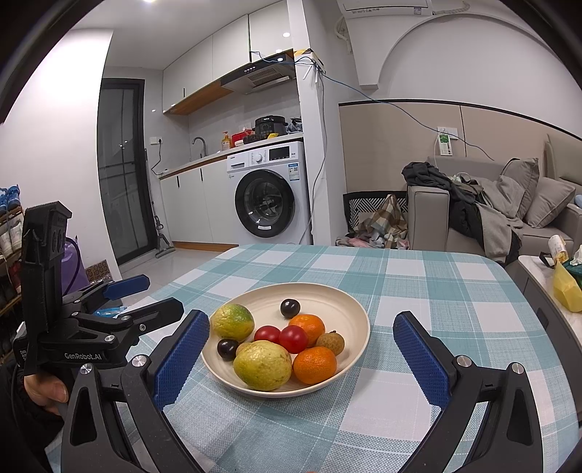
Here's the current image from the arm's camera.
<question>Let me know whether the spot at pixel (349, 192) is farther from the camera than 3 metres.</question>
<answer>No.</answer>
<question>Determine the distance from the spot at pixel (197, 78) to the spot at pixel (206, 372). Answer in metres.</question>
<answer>2.47 metres.</answer>
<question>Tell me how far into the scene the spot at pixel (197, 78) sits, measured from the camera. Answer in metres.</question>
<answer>1.54 metres.</answer>
